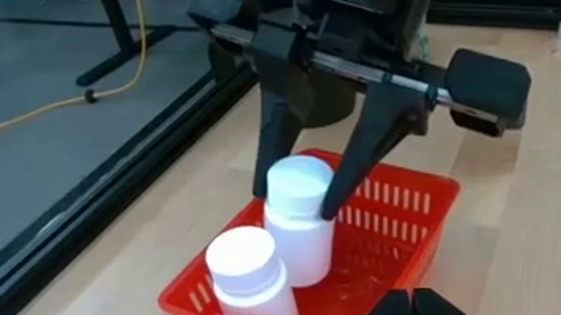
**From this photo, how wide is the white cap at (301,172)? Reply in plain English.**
roughly 3.2 centimetres

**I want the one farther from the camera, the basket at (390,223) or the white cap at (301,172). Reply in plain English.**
the basket

